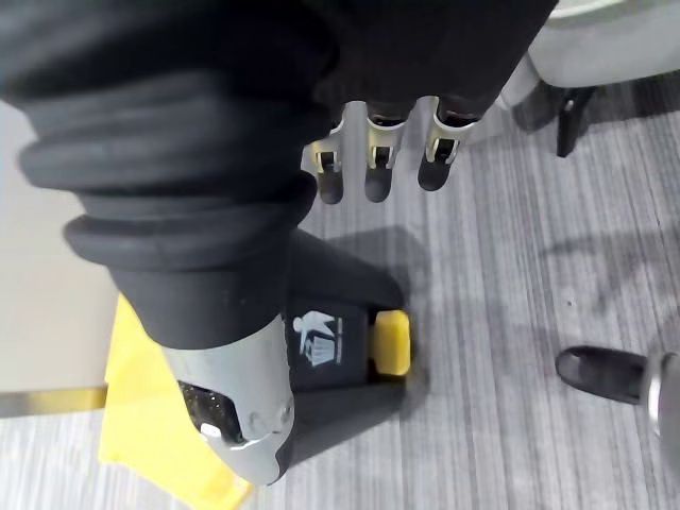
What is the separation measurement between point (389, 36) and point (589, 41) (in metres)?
0.39

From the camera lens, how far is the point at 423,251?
0.67 m

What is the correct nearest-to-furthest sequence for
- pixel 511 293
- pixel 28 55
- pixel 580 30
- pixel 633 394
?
pixel 28 55, pixel 580 30, pixel 633 394, pixel 511 293

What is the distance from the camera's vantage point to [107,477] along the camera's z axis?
3.807 feet

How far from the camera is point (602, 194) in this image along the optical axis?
1.734 ft

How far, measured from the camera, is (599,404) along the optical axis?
0.47 meters

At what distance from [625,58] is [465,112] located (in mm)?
377

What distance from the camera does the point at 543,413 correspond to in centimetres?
50.8

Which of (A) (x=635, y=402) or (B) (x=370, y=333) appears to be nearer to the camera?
(A) (x=635, y=402)

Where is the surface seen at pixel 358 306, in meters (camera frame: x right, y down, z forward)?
(0.042, 0.069, 0.546)

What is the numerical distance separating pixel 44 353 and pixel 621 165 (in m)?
0.92

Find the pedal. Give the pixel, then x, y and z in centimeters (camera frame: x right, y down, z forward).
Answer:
(392,341), at (11.2, 14.4, 61.1)

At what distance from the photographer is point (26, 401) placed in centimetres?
42.0

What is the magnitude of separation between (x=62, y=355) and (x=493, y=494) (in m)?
0.69

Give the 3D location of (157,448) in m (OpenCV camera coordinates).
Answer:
(-0.186, 0.194, 0.339)

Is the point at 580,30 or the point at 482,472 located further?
the point at 482,472

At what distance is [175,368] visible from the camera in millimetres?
64

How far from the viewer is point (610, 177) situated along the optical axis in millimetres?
529
